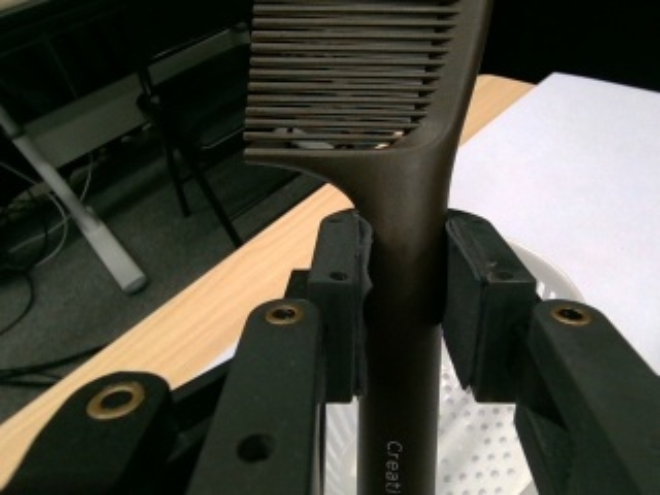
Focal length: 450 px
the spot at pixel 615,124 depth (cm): 40.2
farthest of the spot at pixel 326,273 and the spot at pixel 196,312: spot at pixel 196,312
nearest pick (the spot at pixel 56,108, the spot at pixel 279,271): spot at pixel 279,271
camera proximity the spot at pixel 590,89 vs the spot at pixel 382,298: spot at pixel 382,298
